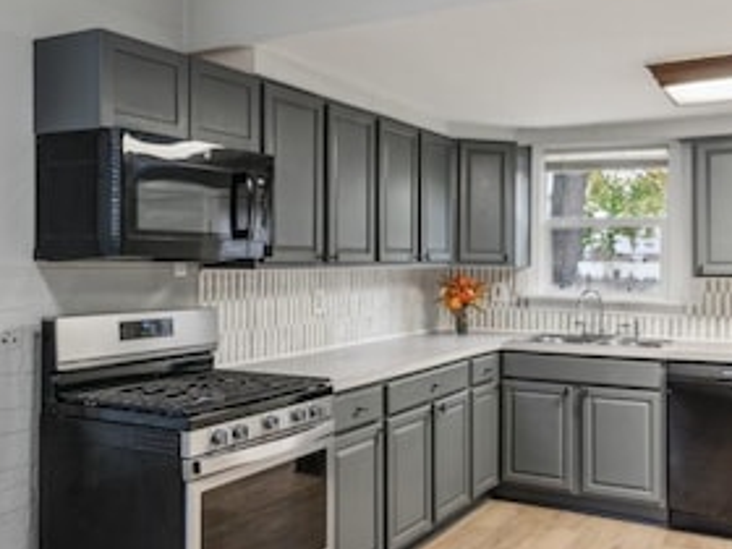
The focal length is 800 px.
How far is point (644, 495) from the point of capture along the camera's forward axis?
4.19 m

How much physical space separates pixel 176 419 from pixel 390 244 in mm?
2047

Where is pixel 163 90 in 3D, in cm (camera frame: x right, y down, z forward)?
(-70, -64, 283)

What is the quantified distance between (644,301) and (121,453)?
345cm

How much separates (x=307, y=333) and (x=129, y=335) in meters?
1.32

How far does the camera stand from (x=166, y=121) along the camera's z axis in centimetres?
284

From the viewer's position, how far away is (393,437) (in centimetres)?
357

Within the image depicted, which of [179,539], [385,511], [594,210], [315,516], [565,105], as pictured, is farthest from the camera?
[594,210]

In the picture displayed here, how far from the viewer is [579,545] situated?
396cm

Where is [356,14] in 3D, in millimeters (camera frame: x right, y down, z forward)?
(-29, -939, 2891)

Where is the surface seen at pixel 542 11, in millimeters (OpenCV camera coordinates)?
(603, -893, 2701)

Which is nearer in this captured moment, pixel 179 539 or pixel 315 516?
pixel 179 539

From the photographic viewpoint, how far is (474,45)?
3.14 meters

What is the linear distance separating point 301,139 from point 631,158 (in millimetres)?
2390

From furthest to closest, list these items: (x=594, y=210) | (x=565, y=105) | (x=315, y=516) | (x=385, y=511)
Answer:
(x=594, y=210), (x=565, y=105), (x=385, y=511), (x=315, y=516)

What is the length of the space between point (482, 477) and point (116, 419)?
2.45m

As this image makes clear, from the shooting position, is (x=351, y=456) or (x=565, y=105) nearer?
(x=351, y=456)

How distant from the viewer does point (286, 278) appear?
3996 millimetres

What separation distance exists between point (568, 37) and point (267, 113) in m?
1.23

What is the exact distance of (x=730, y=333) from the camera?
182 inches

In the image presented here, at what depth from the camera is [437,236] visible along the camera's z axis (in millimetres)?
4703

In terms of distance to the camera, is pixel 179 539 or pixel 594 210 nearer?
pixel 179 539

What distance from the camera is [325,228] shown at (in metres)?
3.67
